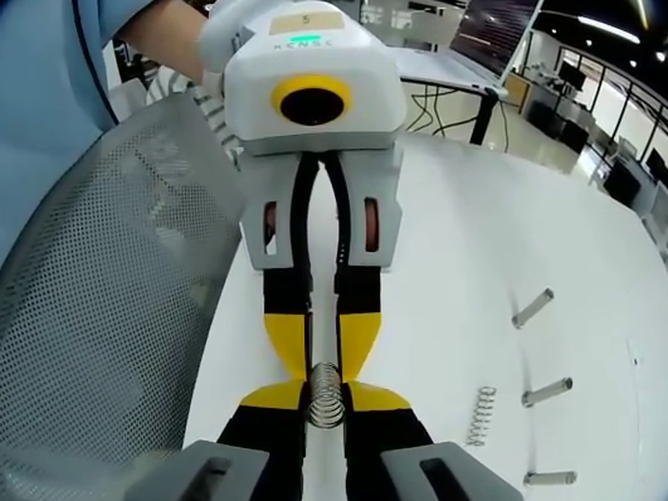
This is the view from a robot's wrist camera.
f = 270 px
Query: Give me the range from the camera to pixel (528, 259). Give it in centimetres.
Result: 28.3 cm
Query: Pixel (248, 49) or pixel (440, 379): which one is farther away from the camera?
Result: Pixel (440, 379)
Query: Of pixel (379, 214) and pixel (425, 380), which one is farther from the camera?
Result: Pixel (425, 380)
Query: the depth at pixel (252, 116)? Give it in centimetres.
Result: 9.0 cm
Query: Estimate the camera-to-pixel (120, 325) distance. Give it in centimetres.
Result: 15.5 cm
